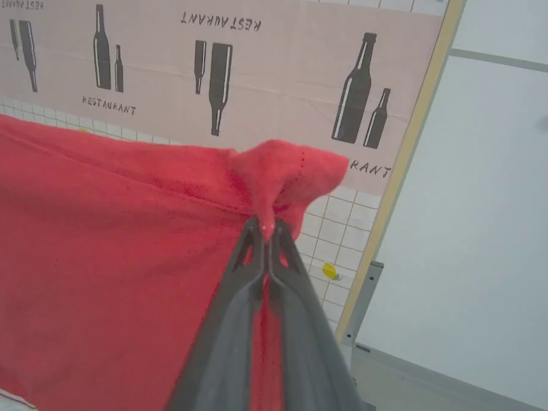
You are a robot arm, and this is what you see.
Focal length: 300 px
Input: Check the photo: how much farther is the spot at [508, 321] than the spot at [189, 80], in centimeters?
Output: With the spot at [189, 80] set to zero depth, the spot at [508, 321] sits at 15.3 cm.
Input: Can you tell if the pale wall at [535, 224] is closer to the camera than the spot at [437, 43]?
Output: No
Input: How far is it from the spot at [299, 123] over to the pale wall at [535, 224], in centimeters?
Output: The pale wall at [535, 224] lies at a distance from the spot at [299, 123] of about 59.1 cm.
